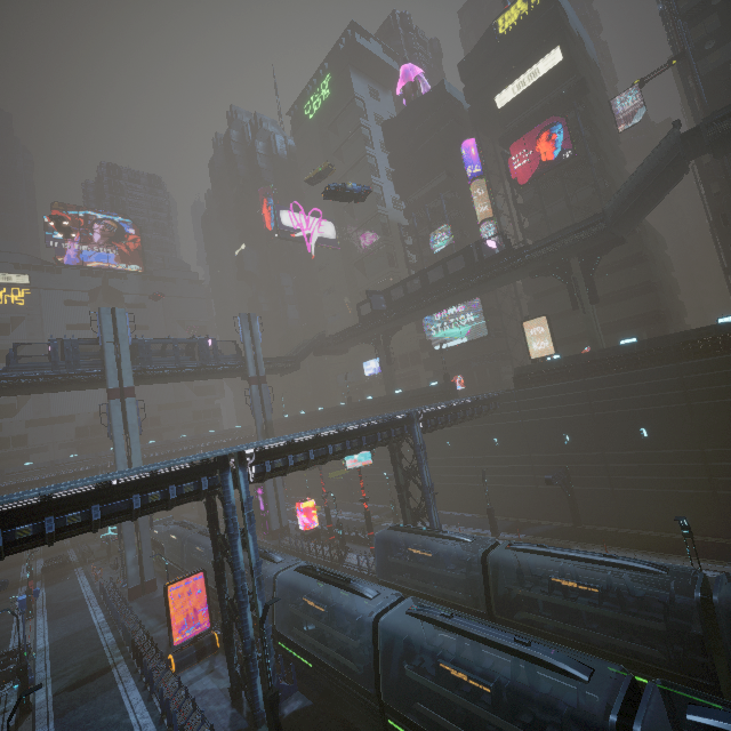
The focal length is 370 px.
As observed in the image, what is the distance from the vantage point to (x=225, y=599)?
706 inches

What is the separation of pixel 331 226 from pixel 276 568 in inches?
2611

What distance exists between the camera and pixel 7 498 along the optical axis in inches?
510

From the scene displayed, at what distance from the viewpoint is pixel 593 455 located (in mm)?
29781

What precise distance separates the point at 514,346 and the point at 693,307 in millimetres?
44337

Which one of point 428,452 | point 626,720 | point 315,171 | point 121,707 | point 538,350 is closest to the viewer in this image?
point 626,720

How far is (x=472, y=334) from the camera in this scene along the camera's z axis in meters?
48.9

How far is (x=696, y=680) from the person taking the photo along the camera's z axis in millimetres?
12094

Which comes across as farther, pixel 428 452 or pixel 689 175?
pixel 689 175

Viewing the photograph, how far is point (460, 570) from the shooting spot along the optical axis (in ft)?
63.7

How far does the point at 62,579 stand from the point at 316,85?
312 feet

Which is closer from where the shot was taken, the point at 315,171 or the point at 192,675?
the point at 192,675

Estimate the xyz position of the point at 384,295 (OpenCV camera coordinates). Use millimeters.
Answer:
(2412, -8991, 46781)

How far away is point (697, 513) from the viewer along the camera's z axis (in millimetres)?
25453

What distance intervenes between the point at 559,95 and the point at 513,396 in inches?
1368

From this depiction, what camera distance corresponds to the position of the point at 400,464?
1094 inches

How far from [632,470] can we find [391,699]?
80.4 ft

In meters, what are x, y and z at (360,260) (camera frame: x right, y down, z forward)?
(-1.01, -20.53, 71.81)

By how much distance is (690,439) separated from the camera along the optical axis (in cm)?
2548

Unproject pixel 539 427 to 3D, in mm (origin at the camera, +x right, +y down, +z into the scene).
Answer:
(15652, 5594, 32844)

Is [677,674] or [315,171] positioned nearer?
[677,674]

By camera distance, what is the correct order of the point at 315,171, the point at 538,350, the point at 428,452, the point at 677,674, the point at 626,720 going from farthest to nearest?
the point at 538,350, the point at 315,171, the point at 428,452, the point at 677,674, the point at 626,720

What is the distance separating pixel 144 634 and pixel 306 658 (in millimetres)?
14744
